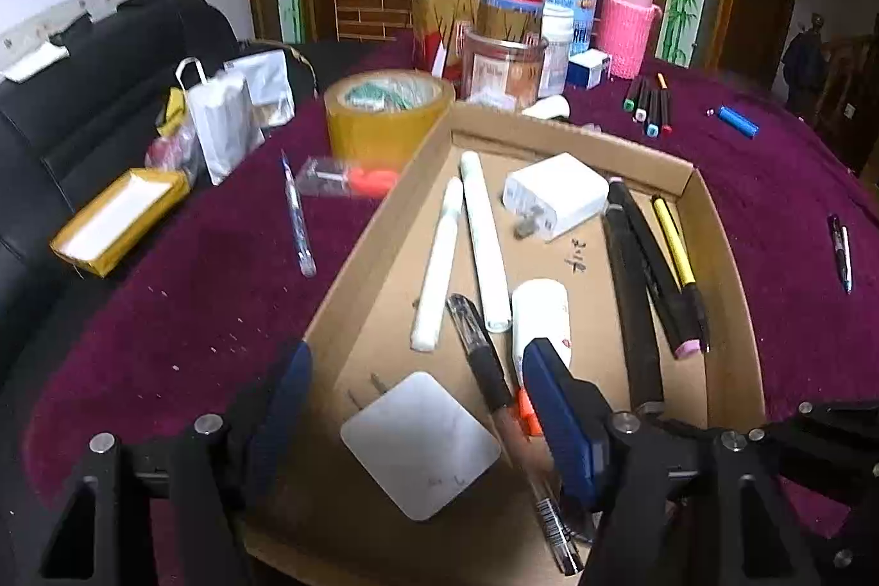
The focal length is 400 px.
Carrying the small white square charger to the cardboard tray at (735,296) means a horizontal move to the right in the frame.
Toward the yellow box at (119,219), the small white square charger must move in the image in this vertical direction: up.
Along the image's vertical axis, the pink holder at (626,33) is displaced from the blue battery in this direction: up.
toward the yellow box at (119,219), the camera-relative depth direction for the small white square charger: farther
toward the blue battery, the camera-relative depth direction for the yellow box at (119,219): closer
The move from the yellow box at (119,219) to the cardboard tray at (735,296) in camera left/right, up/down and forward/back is 0.838 m to the right, 0.076 m down and 0.522 m back.
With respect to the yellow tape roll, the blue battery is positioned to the right in the frame.
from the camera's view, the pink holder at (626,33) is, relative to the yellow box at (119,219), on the right.
